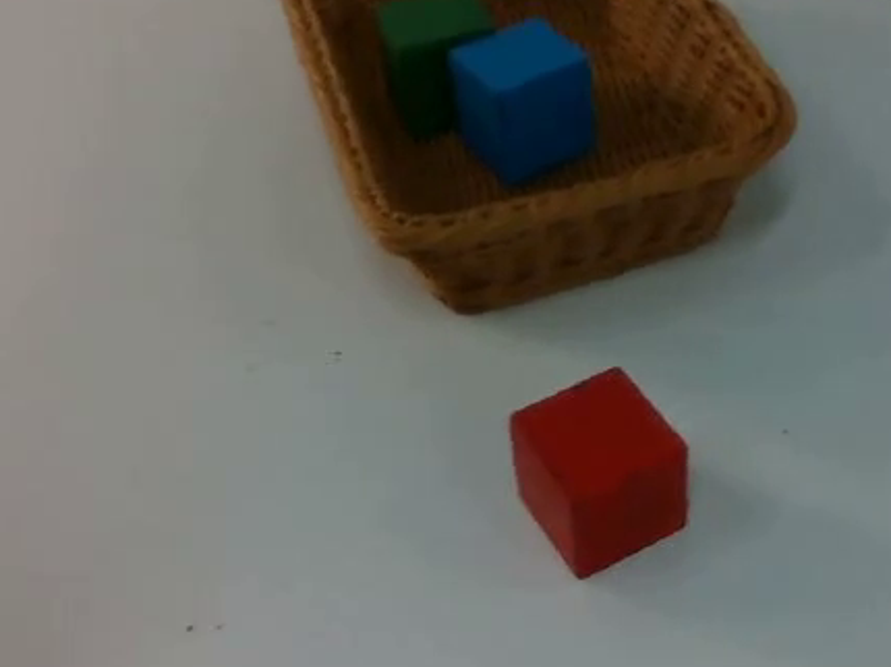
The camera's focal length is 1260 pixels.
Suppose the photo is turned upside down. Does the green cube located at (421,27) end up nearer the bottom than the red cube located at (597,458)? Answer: Yes
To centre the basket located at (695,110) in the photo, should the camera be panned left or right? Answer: Right
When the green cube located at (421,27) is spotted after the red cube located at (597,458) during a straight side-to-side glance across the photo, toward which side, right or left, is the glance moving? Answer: Left
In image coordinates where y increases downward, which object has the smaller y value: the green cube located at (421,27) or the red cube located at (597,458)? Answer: The green cube
